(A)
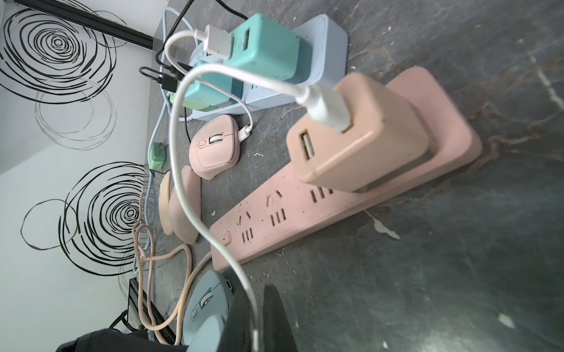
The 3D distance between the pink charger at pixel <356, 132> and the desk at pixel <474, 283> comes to 9.2 cm.
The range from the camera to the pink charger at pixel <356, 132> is 8.0 cm.
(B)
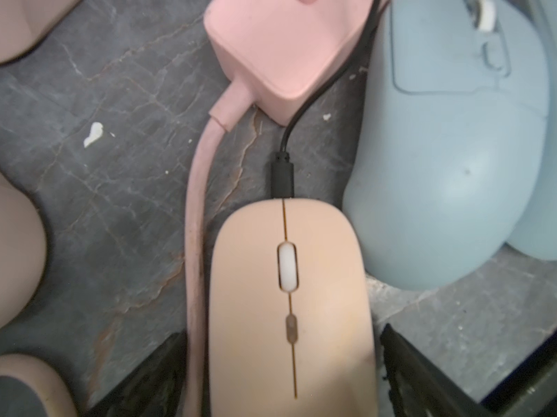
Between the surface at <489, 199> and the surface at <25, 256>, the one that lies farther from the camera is the surface at <25, 256>.
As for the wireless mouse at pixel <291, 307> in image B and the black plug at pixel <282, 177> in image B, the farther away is the black plug.
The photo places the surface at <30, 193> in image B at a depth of 10.3 cm.
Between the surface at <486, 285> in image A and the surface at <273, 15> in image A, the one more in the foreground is the surface at <486, 285> in image A.
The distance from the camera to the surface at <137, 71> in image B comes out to 10.8 cm.
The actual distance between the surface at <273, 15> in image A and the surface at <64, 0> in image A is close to 77.1 cm.
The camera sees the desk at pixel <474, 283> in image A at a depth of 11.8 cm.
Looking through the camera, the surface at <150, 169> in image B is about 10.5 cm away.
